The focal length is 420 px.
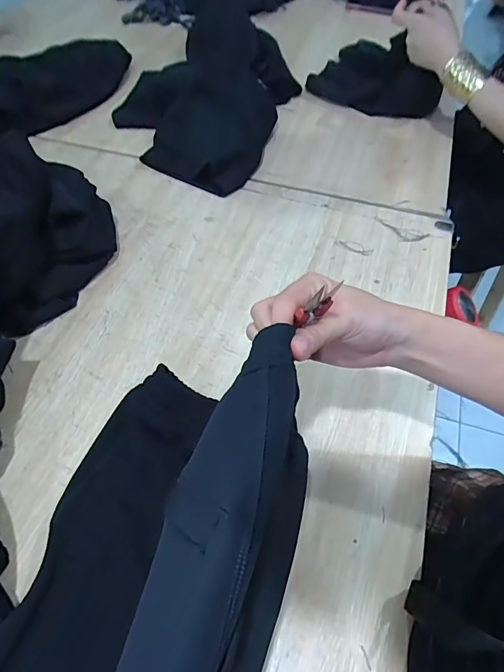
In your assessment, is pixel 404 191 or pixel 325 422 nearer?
pixel 325 422

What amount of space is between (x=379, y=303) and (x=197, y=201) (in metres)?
0.444

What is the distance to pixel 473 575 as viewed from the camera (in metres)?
0.310

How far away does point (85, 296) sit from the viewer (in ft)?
1.812

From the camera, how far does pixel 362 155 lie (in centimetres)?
76.7

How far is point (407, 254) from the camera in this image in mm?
605

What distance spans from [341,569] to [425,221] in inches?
19.59

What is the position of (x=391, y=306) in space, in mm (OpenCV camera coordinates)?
(108, -23, 329)

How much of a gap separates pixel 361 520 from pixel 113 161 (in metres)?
0.689

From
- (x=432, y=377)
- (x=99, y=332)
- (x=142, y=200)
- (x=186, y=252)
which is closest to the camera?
(x=432, y=377)

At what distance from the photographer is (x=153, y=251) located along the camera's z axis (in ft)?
1.990

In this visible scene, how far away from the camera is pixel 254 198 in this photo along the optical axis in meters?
0.684

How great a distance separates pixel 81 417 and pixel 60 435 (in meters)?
0.027

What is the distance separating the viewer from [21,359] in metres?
0.496

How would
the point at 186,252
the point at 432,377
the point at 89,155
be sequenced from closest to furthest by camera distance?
the point at 432,377, the point at 186,252, the point at 89,155

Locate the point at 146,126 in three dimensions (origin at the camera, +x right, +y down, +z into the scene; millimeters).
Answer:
(-196, -388, 787)

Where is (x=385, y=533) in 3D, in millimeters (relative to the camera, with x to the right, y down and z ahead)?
(123, 182, 388)

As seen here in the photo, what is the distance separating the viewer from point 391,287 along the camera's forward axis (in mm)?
565

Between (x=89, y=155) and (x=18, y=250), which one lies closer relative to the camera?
(x=18, y=250)

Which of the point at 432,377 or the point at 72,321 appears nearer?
the point at 432,377

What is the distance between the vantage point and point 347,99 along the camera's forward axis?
888mm

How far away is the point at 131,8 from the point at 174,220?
2.993 feet

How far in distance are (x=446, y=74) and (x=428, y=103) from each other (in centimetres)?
10.6
